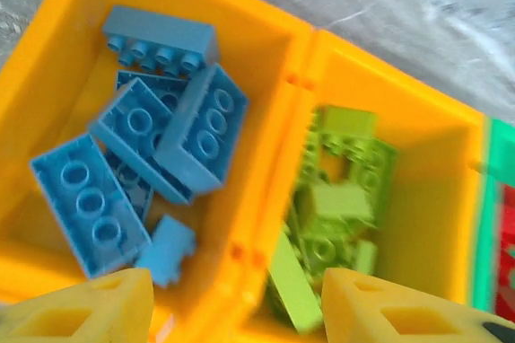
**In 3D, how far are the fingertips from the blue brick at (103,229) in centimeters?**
Around 9.5 centimetres, I'd say.

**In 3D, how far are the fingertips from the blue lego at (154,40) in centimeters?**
Around 14.6 centimetres, I'd say.

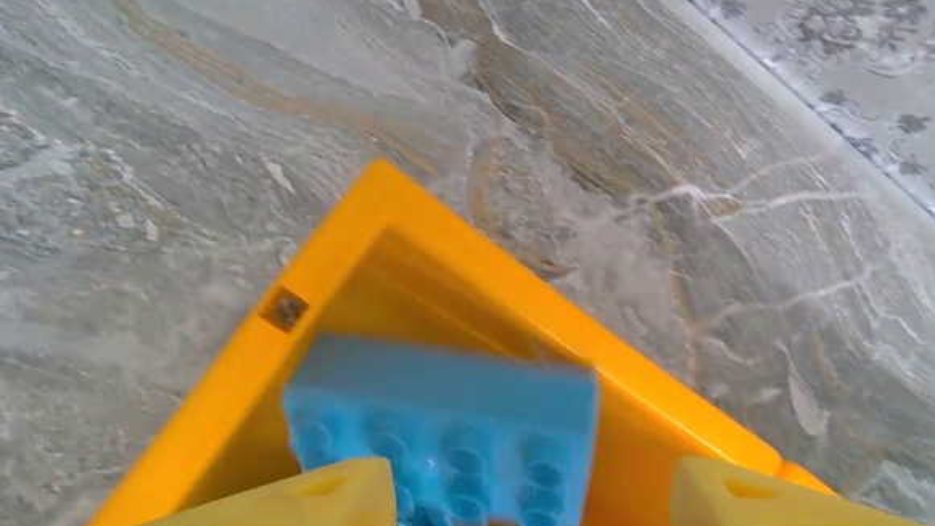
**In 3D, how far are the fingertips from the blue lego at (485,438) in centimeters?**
Around 2.8 centimetres, I'd say.

